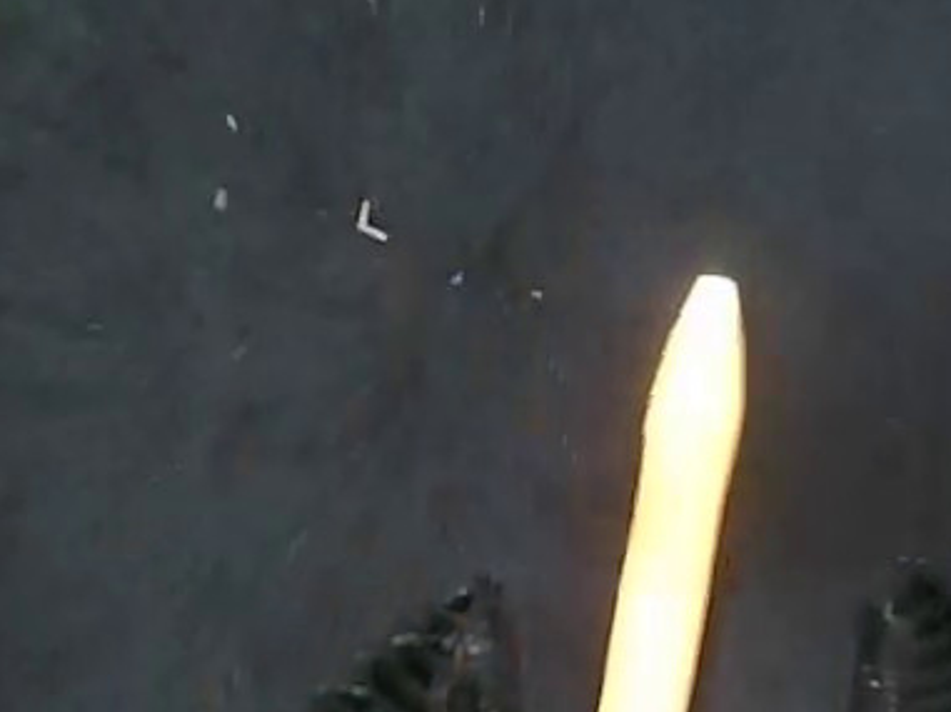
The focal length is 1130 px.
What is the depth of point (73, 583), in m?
0.144
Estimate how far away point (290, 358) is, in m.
0.137
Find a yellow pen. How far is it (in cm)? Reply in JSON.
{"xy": [677, 450], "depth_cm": 13.9}
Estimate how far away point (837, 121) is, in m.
0.132
